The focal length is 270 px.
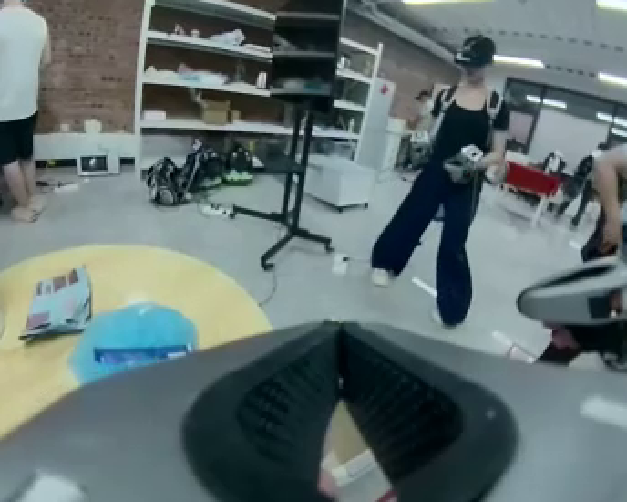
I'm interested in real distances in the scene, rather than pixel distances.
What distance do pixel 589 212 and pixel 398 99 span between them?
15.479ft

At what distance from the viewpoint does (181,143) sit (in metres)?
2.92

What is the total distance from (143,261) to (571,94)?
287.35 inches

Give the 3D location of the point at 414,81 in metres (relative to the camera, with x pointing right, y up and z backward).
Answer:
(2.045, 3.351, -4.585)

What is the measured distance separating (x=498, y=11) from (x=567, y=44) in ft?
4.61

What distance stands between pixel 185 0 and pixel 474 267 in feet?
12.00

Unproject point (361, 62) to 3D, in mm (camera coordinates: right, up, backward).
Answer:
(707, 2778, -3423)

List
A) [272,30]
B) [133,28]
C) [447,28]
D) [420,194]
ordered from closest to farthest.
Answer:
[420,194], [133,28], [272,30], [447,28]

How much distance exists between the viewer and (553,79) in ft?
12.46

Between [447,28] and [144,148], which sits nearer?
[144,148]

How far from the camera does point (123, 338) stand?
1.046ft

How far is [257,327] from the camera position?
18.39 inches

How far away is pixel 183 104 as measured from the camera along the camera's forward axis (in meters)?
2.69

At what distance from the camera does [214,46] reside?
2.14m

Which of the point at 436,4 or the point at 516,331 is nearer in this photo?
the point at 516,331

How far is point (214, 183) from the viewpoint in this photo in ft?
8.53

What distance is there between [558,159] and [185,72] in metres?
5.06

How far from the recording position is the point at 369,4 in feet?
9.30

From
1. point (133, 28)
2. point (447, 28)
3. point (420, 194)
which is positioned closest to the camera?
point (420, 194)

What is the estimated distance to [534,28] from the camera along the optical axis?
241.9cm

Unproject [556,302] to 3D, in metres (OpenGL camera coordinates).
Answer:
(0.195, -0.053, -0.182)

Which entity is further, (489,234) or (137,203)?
(489,234)

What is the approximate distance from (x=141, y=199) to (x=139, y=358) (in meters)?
2.34
